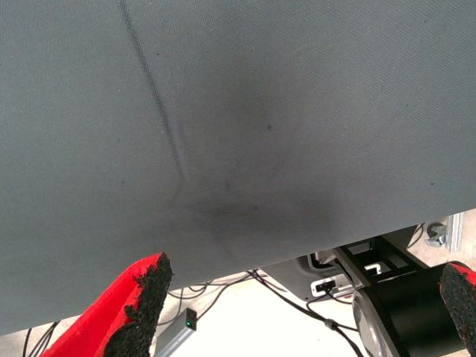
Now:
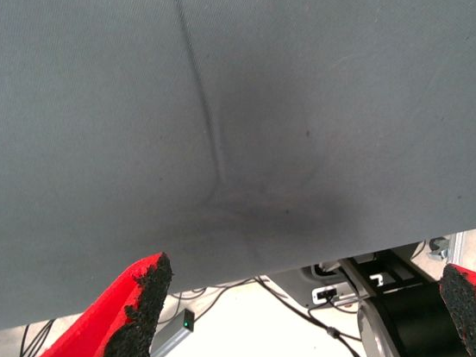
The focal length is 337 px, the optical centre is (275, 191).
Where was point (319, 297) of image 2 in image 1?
[318, 289]
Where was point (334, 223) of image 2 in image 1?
[305, 217]
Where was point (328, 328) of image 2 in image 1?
[326, 321]
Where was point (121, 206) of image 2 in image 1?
[85, 212]
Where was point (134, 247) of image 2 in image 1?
[103, 251]
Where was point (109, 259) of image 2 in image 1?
[79, 265]
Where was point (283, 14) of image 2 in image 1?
[231, 6]
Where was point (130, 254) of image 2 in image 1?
[100, 259]
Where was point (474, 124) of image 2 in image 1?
[441, 109]
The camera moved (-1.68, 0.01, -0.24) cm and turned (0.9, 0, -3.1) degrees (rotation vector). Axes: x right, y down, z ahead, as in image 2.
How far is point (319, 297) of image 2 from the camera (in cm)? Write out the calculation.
In image 1: (318, 289)
Lens distortion: small
Corrected for the turn = (318, 289) rotated by (-0.9, 0, 3.1) degrees = (313, 297)
Disparity in x = 313 - 319 = -6 px, too small to triangulate
Depth by eye ≈ 89.1 cm
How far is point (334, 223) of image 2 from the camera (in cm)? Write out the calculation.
In image 1: (305, 217)
Lens distortion: small
Corrected for the turn = (305, 217) rotated by (-0.9, 0, 3.1) degrees = (303, 224)
Disparity in x = 303 - 334 = -31 px
Pixels from centre = 303 - 275 = 28 px
Depth = (focal length × move right - pixels from centre × move ahead) / disparity = (337 × (-1.68) - 28 × (-0.24)) / (-31) = (-566.16 - (-6.72)) / (-31) = -559.44 / (-31) = 18.0 cm
